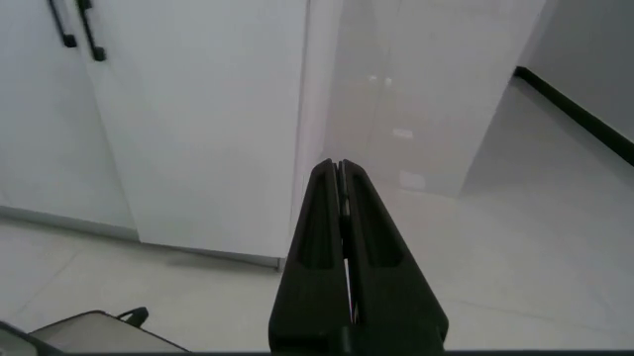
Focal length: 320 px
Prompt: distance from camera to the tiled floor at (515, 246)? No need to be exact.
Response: 40 in

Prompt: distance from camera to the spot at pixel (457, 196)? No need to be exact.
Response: 47 in

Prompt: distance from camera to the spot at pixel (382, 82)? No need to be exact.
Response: 43 in

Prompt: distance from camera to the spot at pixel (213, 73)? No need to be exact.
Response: 23 in

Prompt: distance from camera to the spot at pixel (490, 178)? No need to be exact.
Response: 50 in

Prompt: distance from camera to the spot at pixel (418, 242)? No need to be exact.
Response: 40 in

